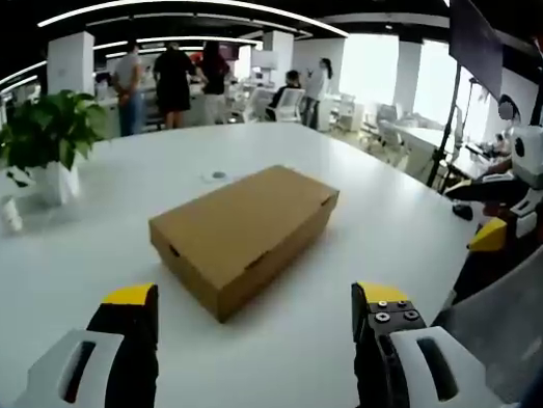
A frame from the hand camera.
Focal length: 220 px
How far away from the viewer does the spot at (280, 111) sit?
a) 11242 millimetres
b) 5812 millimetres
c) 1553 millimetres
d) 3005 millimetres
d

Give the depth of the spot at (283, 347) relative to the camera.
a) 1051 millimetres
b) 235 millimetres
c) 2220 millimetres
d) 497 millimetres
b

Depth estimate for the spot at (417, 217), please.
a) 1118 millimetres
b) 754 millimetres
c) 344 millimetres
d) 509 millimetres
d

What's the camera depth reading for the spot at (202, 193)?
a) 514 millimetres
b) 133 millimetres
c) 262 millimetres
a

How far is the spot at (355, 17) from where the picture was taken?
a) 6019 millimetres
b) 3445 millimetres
b

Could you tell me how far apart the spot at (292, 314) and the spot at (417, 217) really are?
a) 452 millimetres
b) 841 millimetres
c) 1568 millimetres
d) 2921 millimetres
a

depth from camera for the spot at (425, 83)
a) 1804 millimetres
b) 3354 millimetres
b

